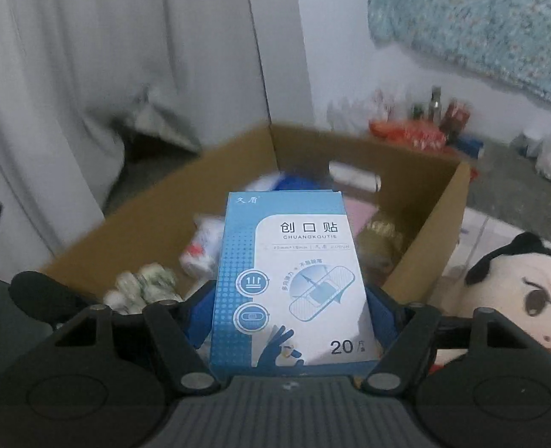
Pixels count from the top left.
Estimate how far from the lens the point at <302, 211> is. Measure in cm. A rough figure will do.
around 16 cm
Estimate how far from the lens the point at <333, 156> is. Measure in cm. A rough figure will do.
around 40 cm
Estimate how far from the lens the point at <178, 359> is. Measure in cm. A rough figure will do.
around 7 cm
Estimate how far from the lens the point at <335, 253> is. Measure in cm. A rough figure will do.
around 14 cm
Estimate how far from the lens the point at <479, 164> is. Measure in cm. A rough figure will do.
around 115 cm
